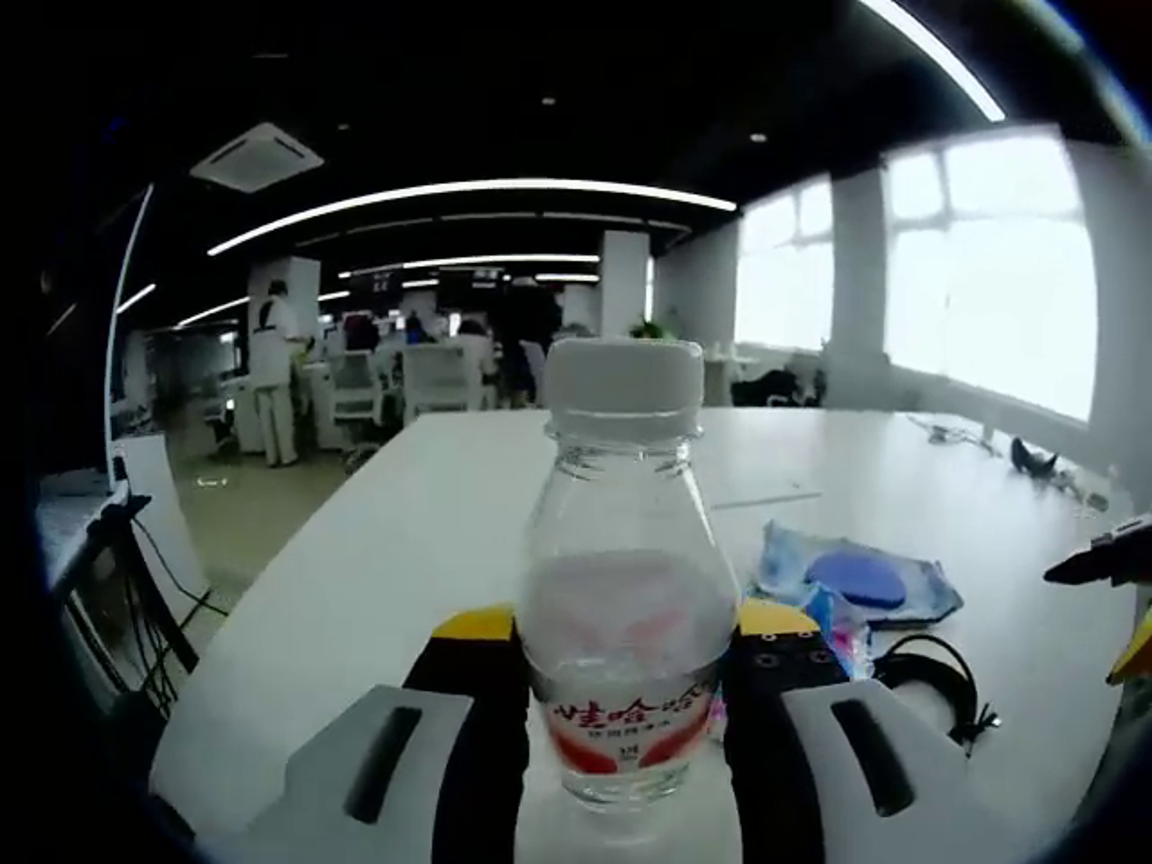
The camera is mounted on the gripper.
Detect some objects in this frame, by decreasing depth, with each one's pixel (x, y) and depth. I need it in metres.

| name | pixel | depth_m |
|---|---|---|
| green potted plant | [645, 328] | 3.609 |
| white office chair | [436, 377] | 2.396 |
| white office chair | [357, 398] | 2.390 |
| white office chair | [535, 355] | 2.051 |
| blue wet wipes pack | [886, 589] | 0.275 |

